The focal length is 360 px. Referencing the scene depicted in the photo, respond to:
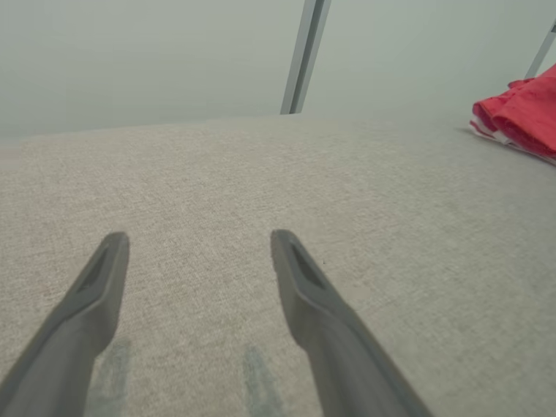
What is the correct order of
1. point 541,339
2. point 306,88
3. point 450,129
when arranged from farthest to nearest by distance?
point 306,88, point 450,129, point 541,339

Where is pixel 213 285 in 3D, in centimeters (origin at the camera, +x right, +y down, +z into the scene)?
(-2.7, 3.4, 15.3)

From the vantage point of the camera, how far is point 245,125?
1.155ft

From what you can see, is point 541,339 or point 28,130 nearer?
point 541,339

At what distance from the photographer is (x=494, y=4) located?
1.017m

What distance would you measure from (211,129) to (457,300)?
0.236m

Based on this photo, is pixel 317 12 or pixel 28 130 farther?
pixel 317 12

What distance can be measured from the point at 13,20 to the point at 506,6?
3.848ft

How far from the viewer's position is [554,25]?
1.244 meters

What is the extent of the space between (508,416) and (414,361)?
0.034 meters

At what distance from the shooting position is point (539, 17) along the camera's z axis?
3.829 feet

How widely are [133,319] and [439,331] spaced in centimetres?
12.7

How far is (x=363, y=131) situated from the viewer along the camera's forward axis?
38.7cm

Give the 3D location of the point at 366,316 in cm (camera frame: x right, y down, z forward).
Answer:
(3.7, 4.6, 16.0)

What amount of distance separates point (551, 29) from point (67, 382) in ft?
5.208

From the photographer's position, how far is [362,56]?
2.805ft

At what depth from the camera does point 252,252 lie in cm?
17.7

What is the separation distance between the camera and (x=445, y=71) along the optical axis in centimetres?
105.6

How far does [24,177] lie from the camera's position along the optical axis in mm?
195

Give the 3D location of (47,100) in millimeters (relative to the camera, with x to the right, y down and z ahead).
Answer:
(-353, -170, 502)

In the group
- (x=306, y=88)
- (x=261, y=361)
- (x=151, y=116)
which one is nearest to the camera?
(x=261, y=361)

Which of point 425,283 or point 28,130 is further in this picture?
point 28,130

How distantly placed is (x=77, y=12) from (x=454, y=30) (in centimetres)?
89.9
